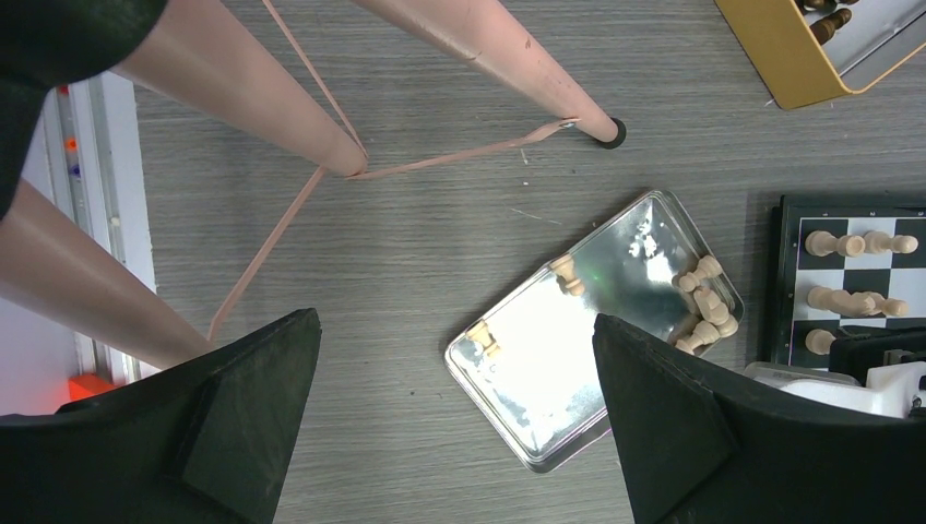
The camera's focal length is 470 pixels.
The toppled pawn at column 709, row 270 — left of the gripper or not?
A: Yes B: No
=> B: No
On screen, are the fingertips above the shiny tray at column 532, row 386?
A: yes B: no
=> A: yes
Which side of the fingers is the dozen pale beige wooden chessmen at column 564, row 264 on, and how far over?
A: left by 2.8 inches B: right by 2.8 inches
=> B: right by 2.8 inches
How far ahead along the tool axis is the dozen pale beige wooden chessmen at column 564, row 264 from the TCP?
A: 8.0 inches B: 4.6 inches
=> B: 4.6 inches
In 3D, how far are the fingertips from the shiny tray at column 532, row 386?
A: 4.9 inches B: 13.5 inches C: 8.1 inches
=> C: 8.1 inches
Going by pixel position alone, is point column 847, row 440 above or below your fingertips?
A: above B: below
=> B: below
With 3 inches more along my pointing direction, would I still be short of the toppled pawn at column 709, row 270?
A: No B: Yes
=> B: Yes
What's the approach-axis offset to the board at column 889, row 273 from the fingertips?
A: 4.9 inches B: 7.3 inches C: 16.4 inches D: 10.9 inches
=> A: 4.9 inches
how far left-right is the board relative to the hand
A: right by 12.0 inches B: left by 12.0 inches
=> A: right by 12.0 inches
